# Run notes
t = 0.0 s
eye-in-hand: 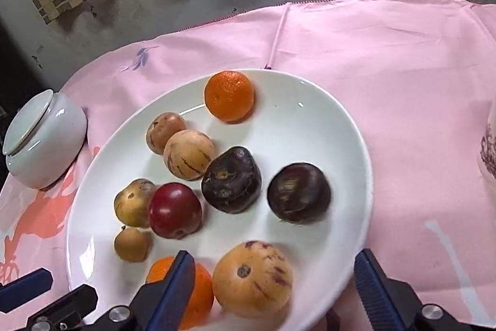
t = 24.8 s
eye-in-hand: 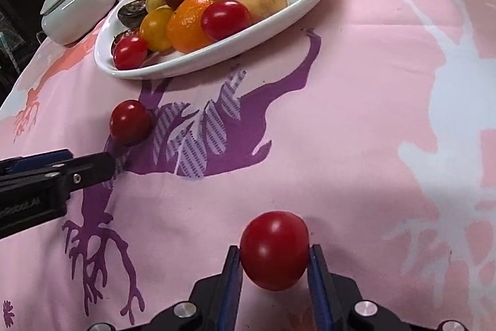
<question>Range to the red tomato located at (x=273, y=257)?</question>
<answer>10.8 centimetres</answer>
